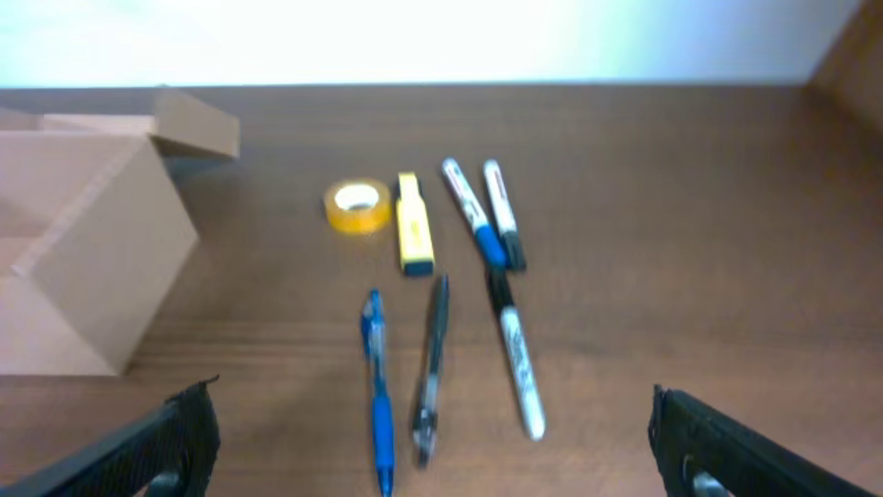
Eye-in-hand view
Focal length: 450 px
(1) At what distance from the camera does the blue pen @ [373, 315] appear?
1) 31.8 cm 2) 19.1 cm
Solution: 1
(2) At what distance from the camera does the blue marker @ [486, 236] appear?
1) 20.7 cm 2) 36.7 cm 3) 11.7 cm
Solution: 2
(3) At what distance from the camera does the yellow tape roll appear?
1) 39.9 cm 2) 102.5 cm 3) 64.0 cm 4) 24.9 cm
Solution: 1
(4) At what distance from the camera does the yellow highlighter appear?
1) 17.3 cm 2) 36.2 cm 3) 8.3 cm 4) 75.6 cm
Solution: 2
